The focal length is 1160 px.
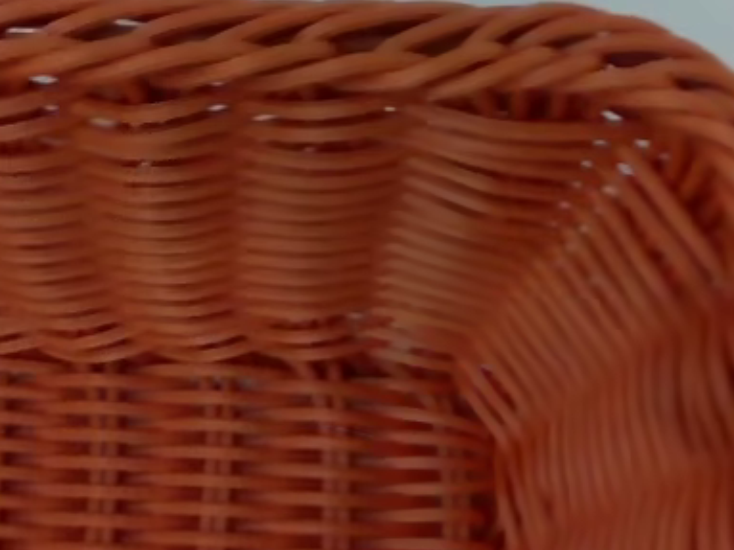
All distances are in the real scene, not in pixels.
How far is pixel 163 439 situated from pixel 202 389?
0.014m

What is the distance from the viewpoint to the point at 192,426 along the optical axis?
0.259 m

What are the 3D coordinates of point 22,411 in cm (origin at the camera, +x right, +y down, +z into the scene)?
(-7.6, 3.0, 26.0)

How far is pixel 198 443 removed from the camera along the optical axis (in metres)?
0.260

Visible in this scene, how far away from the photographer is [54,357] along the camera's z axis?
0.854ft

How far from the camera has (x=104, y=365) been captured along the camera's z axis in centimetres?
26.2

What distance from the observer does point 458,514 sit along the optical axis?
25.7 cm

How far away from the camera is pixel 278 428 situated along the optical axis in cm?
26.1

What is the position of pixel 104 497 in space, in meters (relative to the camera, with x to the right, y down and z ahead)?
(-0.057, 0.048, 0.256)

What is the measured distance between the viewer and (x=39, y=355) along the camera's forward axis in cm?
26.2

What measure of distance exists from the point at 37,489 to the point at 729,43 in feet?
0.655

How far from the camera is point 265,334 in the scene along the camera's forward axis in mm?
253

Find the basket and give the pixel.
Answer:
(347, 250)

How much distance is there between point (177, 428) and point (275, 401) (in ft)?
0.073
